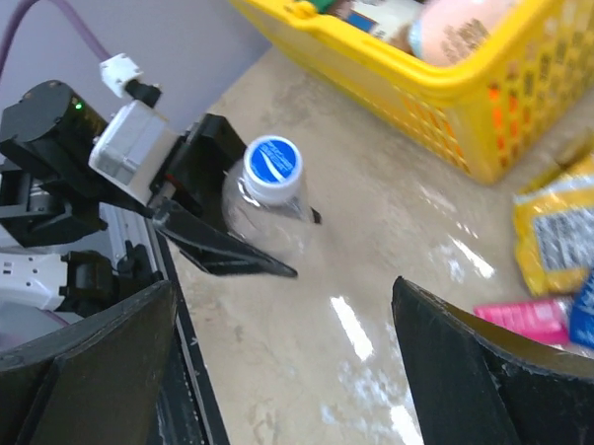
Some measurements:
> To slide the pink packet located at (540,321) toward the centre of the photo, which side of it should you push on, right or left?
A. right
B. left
A.
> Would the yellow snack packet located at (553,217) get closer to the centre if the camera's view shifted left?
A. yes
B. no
B.
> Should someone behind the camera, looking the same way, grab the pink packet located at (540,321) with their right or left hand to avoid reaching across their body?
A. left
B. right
B.
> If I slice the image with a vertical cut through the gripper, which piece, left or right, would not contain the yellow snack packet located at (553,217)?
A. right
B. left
B.
